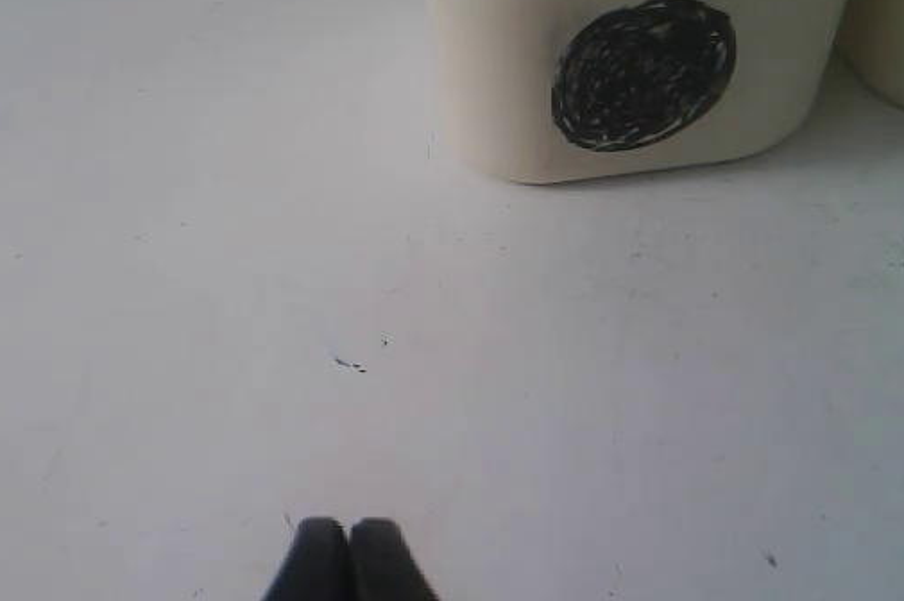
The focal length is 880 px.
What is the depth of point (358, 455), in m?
0.289
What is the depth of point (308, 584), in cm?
9.6
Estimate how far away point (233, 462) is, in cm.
29.4
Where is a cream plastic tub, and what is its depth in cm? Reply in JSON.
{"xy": [686, 65], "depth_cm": 32.6}
